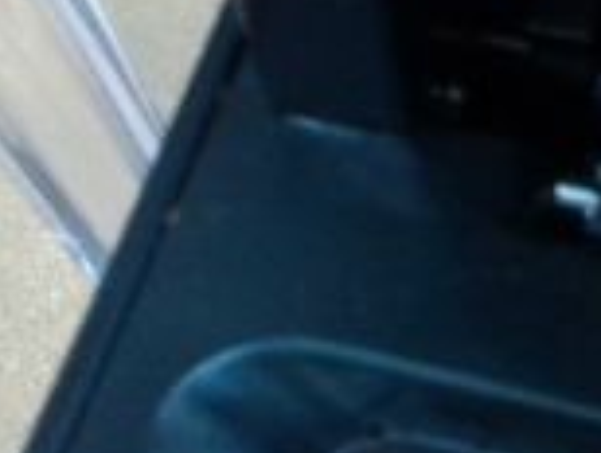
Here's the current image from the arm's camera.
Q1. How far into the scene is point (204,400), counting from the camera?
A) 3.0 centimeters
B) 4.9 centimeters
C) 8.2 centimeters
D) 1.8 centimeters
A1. C)

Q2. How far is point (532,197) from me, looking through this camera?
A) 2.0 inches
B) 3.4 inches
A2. B)

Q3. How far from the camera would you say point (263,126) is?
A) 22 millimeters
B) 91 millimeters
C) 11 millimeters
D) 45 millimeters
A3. B)

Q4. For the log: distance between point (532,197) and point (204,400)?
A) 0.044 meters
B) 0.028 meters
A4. B)

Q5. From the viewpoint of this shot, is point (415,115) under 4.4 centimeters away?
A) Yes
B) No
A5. B)

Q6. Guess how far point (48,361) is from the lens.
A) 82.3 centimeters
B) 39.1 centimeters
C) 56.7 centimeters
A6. B)

